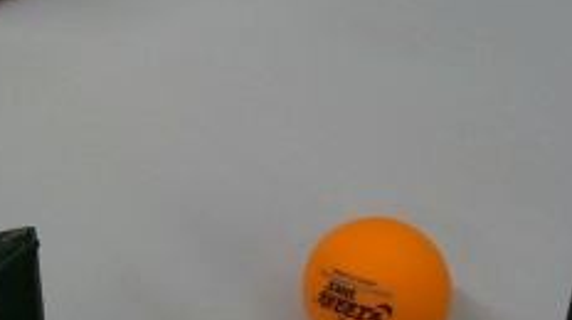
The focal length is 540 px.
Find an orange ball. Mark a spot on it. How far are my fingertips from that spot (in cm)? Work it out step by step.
Where the fingertips would meet: pixel (290, 235), depth ~ 11.2 cm
Orange ball: pixel (378, 281), depth ~ 12.8 cm
Ahead = object depth - fingertip depth = 12.8 - 11.2 = 1.6 cm
Right of the fingertips ~ 2.2 cm
Down from the fingertips ~ 1.2 cm
Total distance = sqrt(ahead**2 + right**2 + down**2) = sqrt(1.6**2 + 2.2**2 + 1.2**2) = 3.0 cm
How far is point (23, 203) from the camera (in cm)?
20.5
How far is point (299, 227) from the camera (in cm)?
18.7
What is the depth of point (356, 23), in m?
0.276
